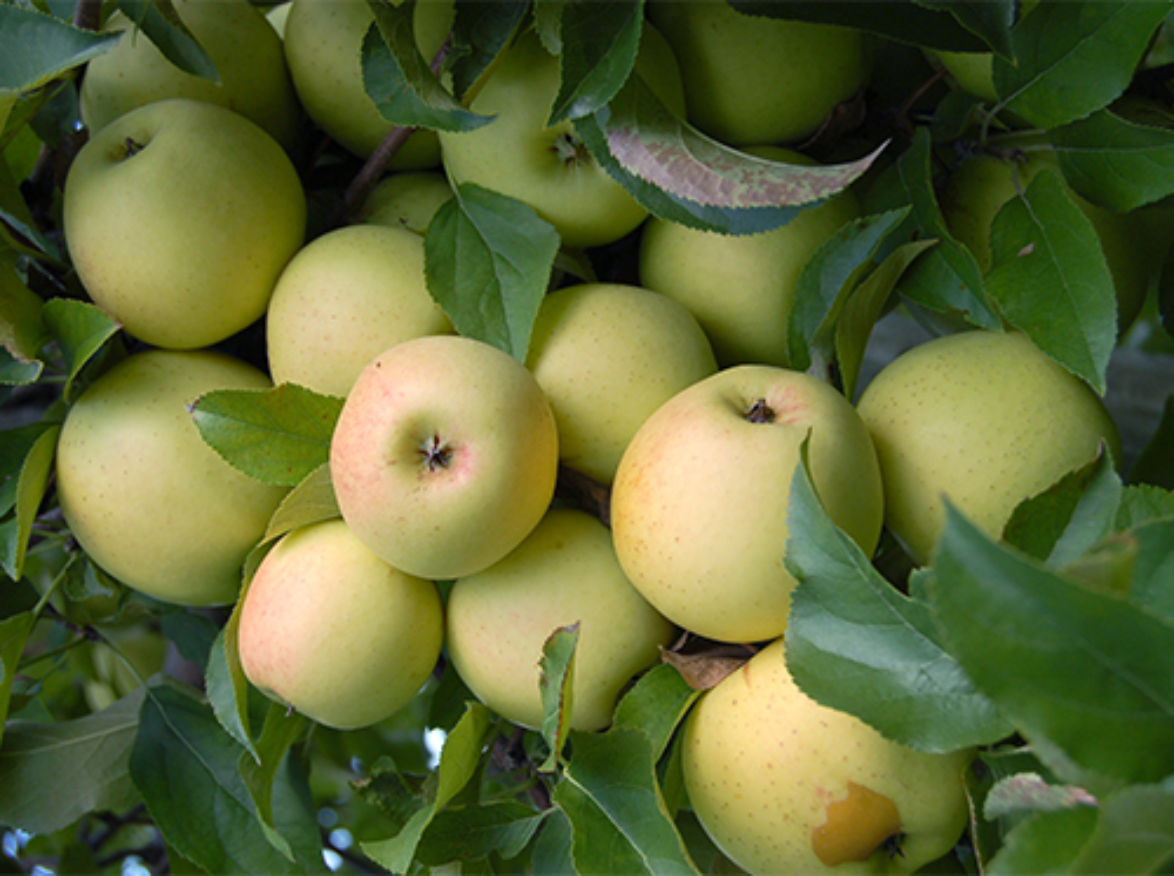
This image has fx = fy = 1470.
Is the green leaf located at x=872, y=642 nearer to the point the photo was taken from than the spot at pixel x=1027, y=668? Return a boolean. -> False
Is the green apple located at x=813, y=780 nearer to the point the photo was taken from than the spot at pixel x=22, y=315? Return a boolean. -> True
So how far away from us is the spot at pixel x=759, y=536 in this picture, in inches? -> Approximately 14.2 in.
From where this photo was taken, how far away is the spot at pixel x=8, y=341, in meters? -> Approximately 0.412 m.
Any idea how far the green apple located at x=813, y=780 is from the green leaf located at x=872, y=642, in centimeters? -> Approximately 4.8 cm.
